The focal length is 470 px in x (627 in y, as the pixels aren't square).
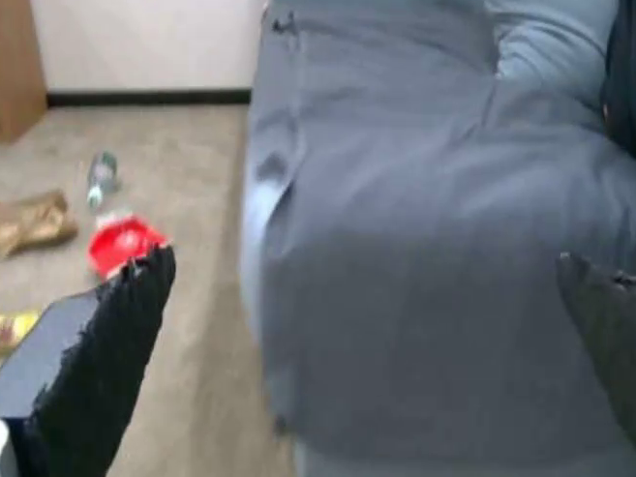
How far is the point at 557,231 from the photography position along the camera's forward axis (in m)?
0.375

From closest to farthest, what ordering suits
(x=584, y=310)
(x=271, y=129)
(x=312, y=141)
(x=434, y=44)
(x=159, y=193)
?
(x=584, y=310) < (x=312, y=141) < (x=271, y=129) < (x=434, y=44) < (x=159, y=193)

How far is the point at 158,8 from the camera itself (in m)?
1.691

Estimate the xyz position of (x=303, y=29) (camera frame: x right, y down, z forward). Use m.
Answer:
(-0.027, -0.307, 0.937)

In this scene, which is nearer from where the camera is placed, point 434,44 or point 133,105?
point 434,44

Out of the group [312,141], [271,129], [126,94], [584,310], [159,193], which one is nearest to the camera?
[584,310]

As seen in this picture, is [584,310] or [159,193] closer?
[584,310]

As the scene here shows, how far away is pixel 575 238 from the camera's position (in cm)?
37.7

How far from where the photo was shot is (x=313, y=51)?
77.9 cm

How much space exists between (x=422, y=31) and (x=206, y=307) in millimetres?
617

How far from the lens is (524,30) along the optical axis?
0.709 metres

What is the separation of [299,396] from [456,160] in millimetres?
208

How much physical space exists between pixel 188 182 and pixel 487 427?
101.9cm

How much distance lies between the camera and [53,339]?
84 millimetres

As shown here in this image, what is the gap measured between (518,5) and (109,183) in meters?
0.964

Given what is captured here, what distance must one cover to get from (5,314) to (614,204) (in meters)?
0.904

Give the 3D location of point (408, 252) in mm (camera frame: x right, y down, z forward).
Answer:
(69, 8, 359)

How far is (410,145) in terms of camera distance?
0.444 m

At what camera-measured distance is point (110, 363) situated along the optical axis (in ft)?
0.300

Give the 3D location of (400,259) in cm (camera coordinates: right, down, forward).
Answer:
(6.3, 1.3, 35.9)

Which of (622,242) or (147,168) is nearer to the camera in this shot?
(622,242)

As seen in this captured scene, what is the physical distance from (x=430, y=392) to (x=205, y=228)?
775 millimetres

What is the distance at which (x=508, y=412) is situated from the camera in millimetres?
400
